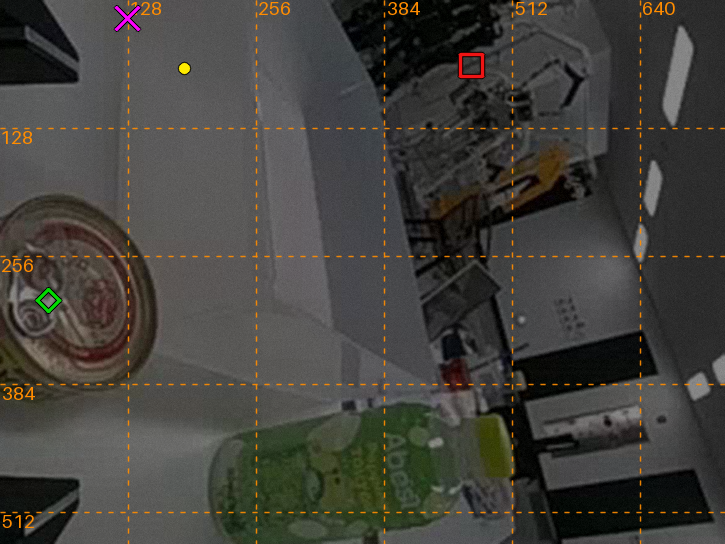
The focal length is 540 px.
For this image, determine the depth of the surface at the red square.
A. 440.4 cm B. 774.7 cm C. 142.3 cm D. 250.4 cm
A
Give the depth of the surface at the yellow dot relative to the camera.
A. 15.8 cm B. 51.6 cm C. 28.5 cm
C
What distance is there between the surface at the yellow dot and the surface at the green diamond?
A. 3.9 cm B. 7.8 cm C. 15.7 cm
C
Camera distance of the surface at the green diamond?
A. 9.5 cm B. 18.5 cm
B
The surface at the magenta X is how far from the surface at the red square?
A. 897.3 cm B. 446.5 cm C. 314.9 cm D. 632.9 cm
B
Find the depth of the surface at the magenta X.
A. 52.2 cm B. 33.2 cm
B
